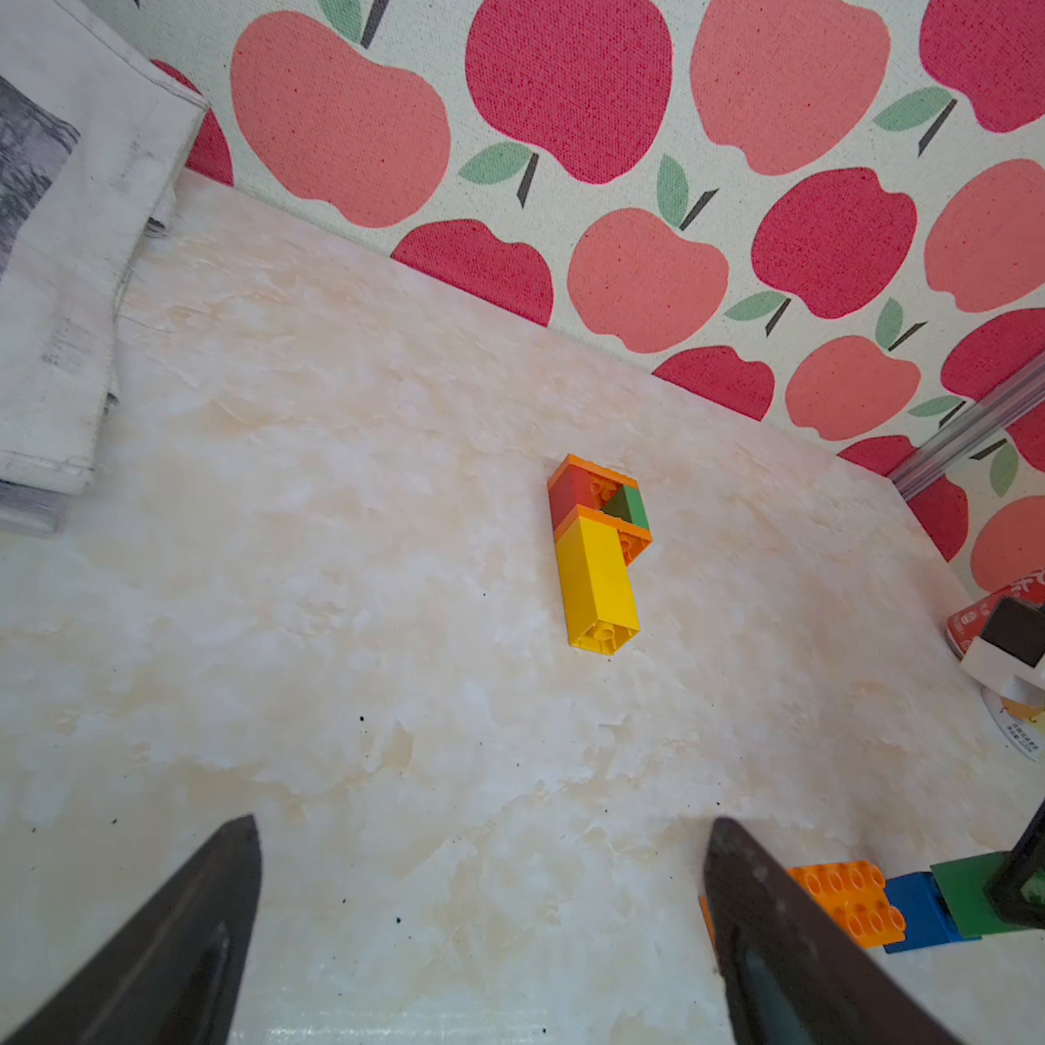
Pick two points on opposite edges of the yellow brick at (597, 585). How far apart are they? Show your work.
Physical span ≈ 4.3 cm
Endpoints: (563, 592), (629, 579)
Apparent span = √((629 - 563)² + (592 - 579)²) = 67 px
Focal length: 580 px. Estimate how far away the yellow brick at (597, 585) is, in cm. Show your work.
Depth = focal length · physical span / apparent span = 580 · 4.3 / 67 = 37.2 cm
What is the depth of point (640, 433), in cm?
57.9
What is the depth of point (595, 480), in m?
0.449
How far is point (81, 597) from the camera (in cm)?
25.3
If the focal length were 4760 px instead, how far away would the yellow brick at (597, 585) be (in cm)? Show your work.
Depth = focal length · physical span / apparent span = 4760 · 4.3 / 67 = 305.5 cm
